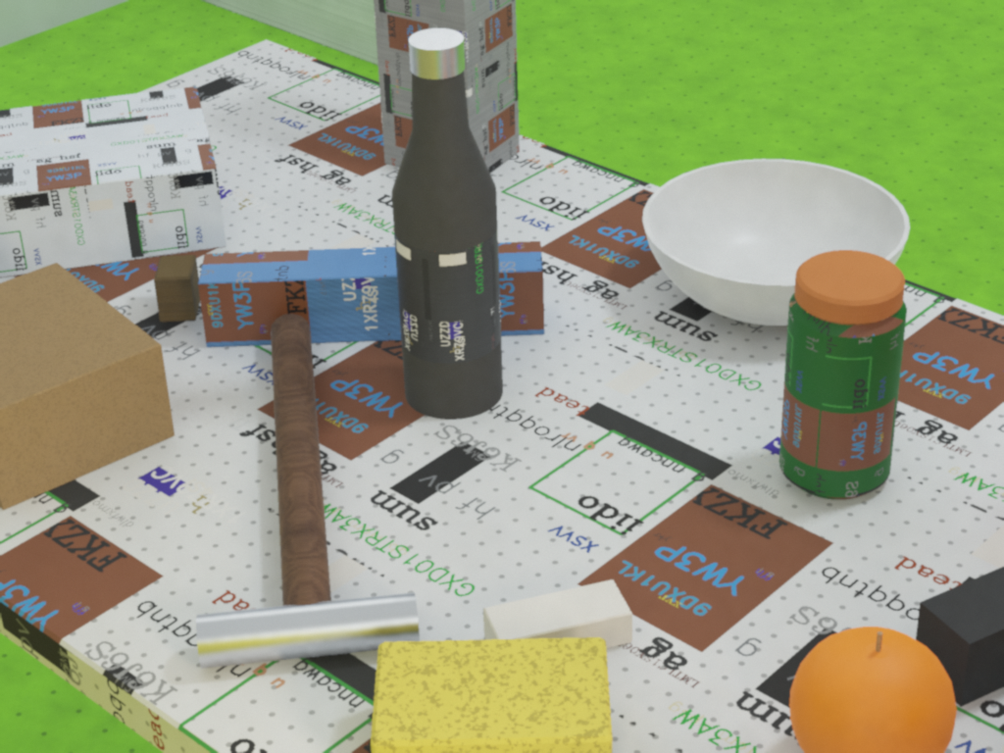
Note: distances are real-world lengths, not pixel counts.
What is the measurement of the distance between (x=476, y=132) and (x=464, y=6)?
101 mm

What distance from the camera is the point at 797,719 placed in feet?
2.817

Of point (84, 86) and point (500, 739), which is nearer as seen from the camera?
point (500, 739)

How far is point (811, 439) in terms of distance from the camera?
3.401 feet

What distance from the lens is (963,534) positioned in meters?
1.029

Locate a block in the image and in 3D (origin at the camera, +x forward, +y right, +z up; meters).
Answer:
(177, 288), at (1.225, -0.209, 0.057)

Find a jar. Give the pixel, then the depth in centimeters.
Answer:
(842, 374), 100.6 centimeters

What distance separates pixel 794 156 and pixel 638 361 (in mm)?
2163

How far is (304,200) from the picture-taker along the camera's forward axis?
1377 millimetres

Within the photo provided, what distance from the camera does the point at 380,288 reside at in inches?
46.89

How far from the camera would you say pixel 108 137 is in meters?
1.332

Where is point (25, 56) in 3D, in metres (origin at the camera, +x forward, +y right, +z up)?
(3.731, -0.938, 0.629)

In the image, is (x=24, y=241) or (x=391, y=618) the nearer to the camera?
(x=391, y=618)

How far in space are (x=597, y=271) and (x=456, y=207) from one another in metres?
0.238

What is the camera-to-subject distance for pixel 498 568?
40.03 inches

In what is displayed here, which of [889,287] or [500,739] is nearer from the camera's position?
[500,739]

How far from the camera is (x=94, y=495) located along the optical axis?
1.082 metres

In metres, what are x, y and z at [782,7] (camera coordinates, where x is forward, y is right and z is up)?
(3.829, 0.567, 0.745)

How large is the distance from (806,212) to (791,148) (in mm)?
2056
